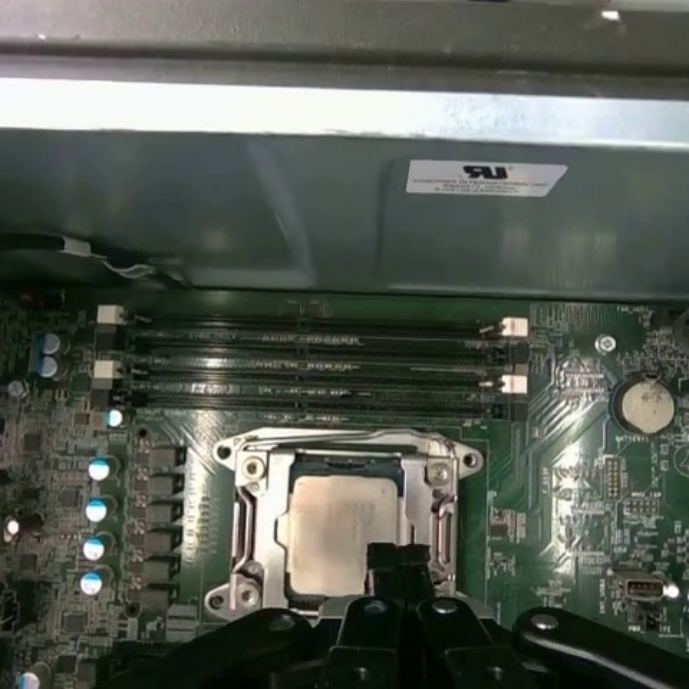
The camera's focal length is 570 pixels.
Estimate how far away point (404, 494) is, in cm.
21.0
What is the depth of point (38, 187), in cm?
13.4
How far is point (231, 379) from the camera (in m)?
0.22
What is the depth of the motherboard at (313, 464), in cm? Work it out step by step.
Physical size ~ 11.8 cm
Endpoints: (312, 614), (315, 296)
Size in the image = sqrt((315 - 312)**2 + (614 - 296)**2) = 318 px
Depth = focal length * physical size / size in the image = 570 * 11.8 / 318 = 21.2 cm
